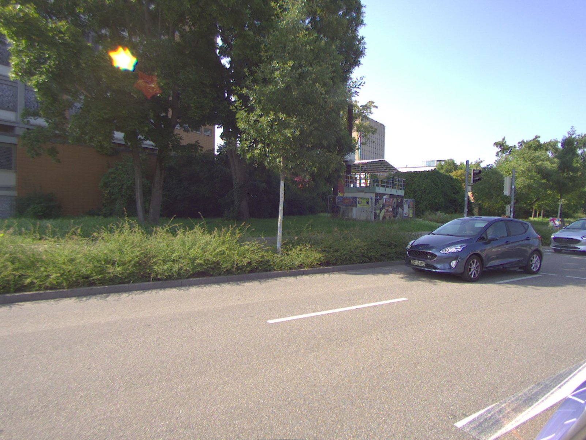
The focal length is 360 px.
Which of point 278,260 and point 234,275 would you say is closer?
point 234,275

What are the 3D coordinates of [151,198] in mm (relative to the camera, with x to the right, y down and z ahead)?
(-6535, -929, 16626)

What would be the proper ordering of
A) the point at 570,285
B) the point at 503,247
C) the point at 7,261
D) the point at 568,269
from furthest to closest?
the point at 568,269
the point at 503,247
the point at 570,285
the point at 7,261

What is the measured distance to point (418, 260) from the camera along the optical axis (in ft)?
29.0

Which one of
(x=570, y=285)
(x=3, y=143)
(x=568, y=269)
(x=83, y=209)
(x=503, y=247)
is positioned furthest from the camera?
(x=83, y=209)

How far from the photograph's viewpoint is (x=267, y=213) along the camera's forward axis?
91.5 feet

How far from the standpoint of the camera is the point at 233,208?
69.9 feet

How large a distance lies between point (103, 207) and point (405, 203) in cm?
2069

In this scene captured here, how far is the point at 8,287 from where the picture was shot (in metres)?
6.28

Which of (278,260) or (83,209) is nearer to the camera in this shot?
(278,260)

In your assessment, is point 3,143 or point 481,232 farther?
point 3,143

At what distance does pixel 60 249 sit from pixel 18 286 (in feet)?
2.86

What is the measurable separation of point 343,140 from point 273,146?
9833 millimetres

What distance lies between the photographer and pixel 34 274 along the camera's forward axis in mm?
6392

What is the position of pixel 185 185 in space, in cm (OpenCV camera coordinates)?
(-797, -247, 2686)

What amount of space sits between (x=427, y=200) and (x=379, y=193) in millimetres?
21537

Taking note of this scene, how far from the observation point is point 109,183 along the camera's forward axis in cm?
2350

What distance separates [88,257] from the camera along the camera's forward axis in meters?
6.89

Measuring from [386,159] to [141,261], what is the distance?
6786 cm

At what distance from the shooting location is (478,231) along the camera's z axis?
8855mm

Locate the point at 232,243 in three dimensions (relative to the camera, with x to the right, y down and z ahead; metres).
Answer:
(-1.42, 0.53, 8.47)

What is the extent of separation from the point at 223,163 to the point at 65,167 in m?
10.3

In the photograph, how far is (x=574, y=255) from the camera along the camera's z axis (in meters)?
13.5
